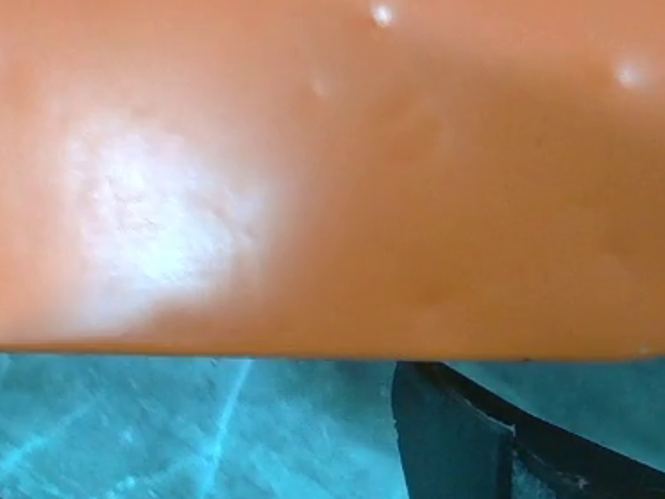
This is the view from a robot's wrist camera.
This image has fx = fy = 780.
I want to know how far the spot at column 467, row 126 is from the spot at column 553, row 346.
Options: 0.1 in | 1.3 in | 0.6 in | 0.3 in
1.3 in
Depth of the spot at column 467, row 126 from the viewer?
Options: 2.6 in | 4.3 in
4.3 in
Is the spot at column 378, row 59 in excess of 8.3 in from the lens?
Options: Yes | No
No
